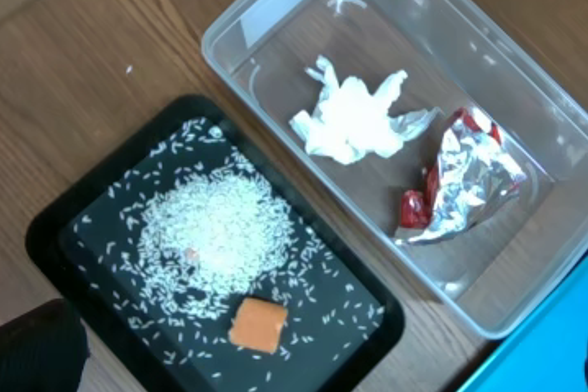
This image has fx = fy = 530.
How far sideways, vertically and forward or back is the black tray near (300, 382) from the tool tip? Answer: The black tray is 3.1 cm to the left, 30.8 cm down and 24.2 cm forward.
Left/right offset of the white napkin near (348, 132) with respect to the end effector? Answer: 0.9 cm to the right, approximately.
What's the along-axis gap between the gripper tips and the white napkin? Answer: About 34.3 cm along the axis.
